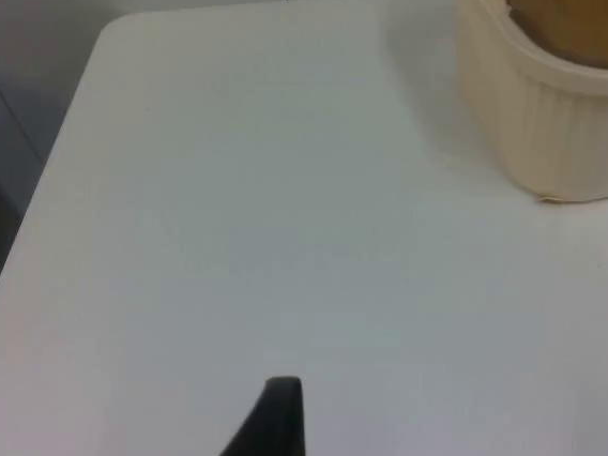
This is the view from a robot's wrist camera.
**From where this photo was taken, how far away is the point at (367,114), in cm? Number only.**
60.3

**what depth is the point at (48,171) at
(in cm) Number only.**
59.9

**depth of the point at (56,262)
(in cm) Number only.**
51.8

**In three-dimensional space, how far apart are the point at (551,285) and the point at (75,314), in cm? Number only.**
33.6

